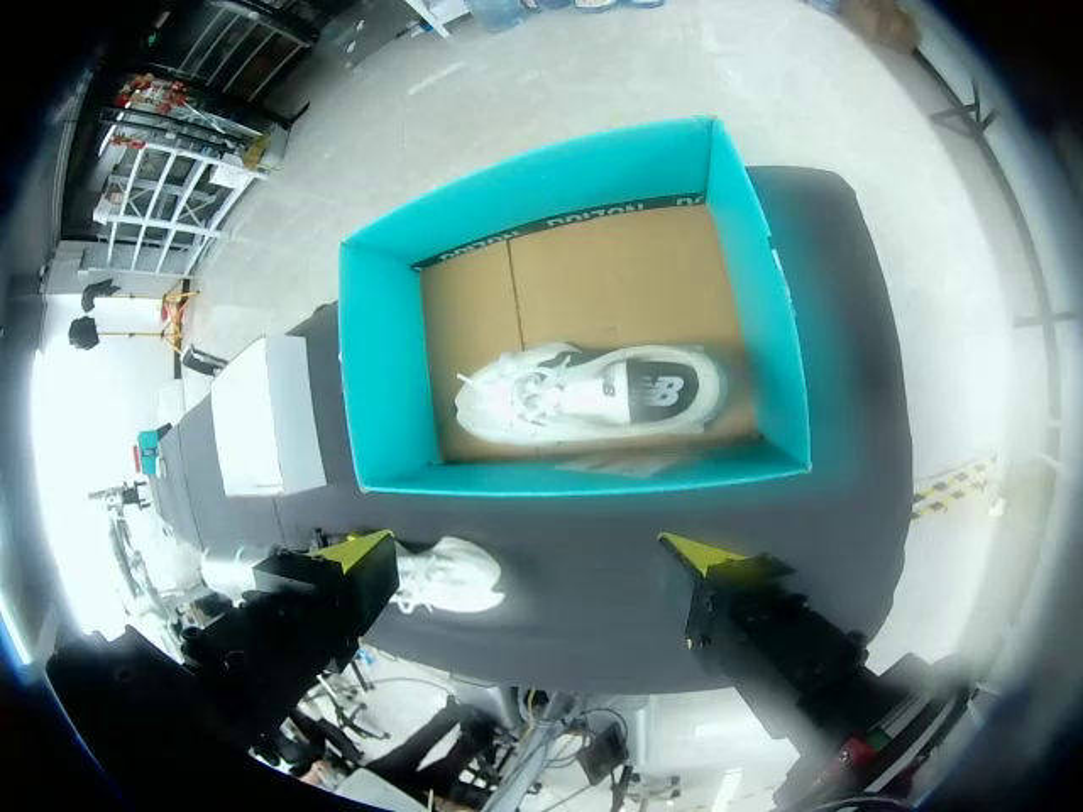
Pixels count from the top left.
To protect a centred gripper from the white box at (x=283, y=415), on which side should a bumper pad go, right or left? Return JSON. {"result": "left"}
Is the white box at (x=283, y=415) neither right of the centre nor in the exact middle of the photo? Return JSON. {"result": "yes"}
